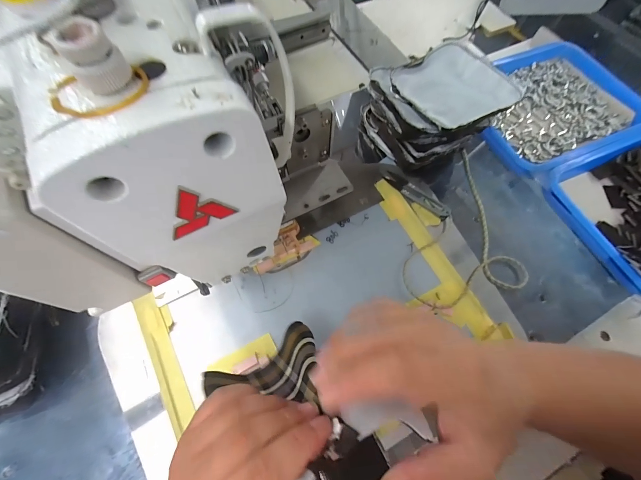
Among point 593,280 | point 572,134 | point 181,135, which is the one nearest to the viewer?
point 181,135

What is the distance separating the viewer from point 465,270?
367 millimetres

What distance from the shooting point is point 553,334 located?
0.342 metres

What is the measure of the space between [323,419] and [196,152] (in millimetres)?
165

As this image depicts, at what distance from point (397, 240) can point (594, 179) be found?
1.103 feet

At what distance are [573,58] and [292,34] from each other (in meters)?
0.512

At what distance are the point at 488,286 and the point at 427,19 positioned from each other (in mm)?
727

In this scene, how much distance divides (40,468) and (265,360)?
23.1 centimetres

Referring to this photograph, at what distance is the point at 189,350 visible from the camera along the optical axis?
324mm

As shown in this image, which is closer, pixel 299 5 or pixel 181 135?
pixel 181 135

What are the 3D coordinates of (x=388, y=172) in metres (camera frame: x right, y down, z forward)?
(0.098, -0.096, 0.422)

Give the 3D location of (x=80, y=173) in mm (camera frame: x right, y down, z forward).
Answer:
(-92, -25, 112)

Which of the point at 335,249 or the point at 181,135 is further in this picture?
the point at 335,249

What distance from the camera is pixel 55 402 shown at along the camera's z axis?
305mm

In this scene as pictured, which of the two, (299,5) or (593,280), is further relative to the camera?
(299,5)

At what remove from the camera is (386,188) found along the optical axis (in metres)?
0.411

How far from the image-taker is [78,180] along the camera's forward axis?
115 mm

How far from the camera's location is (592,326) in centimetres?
36.0

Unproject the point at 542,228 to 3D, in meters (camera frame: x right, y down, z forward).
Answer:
(0.298, -0.015, 0.396)

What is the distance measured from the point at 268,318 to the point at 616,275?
443 millimetres

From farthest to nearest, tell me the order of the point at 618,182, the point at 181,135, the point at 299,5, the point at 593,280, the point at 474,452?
the point at 299,5 → the point at 618,182 → the point at 593,280 → the point at 474,452 → the point at 181,135

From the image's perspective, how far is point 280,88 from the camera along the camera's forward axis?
1.567ft

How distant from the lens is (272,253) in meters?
0.275
